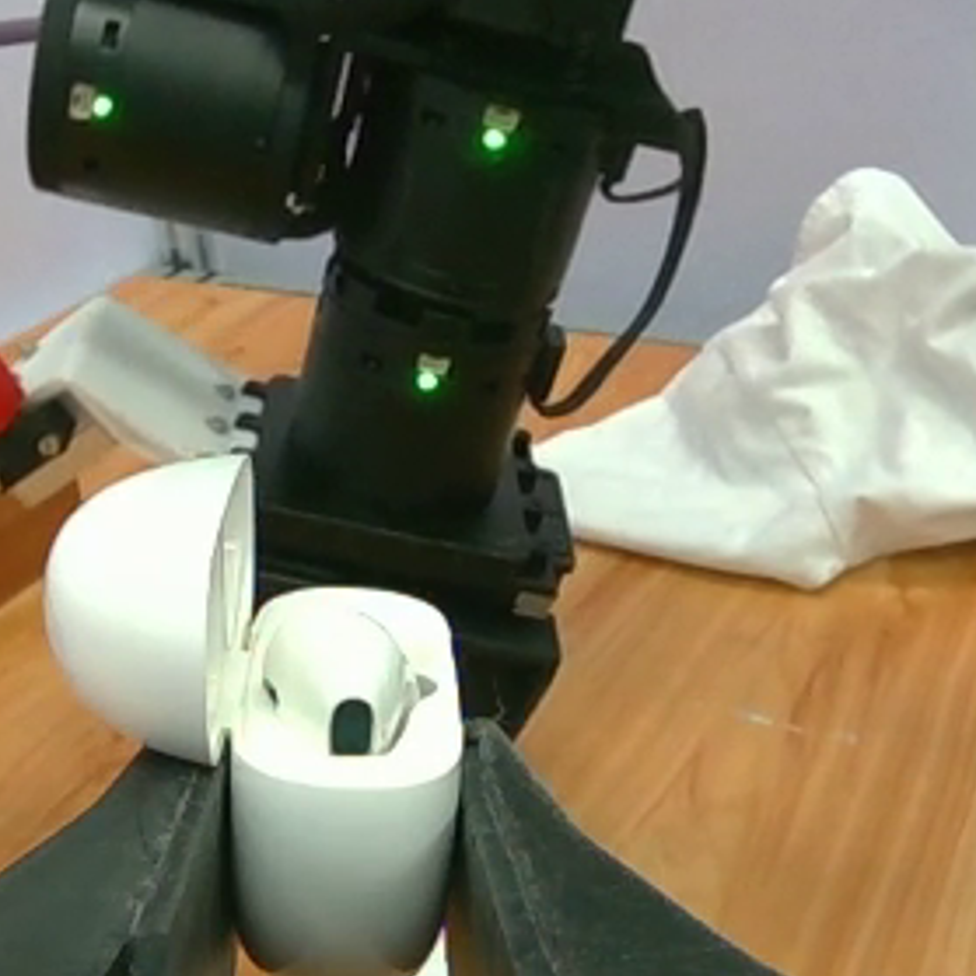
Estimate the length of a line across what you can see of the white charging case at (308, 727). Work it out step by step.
Physical size ≈ 4.9 cm
Edges: (141, 474), (440, 926)
Apparent size = √((440 − 141)² + (926 − 474)²) = 542 px
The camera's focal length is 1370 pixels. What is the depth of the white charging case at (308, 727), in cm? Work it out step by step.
Depth = focal length × physical size / apparent size = 1370 × 4.9 / 542 = 12.4 cm
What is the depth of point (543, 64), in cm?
27.5
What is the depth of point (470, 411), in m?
0.32
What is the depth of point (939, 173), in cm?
70.9
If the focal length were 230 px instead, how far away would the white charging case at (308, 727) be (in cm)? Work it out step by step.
Depth = focal length × physical size / apparent size = 230 × 4.9 / 542 = 2.1 cm
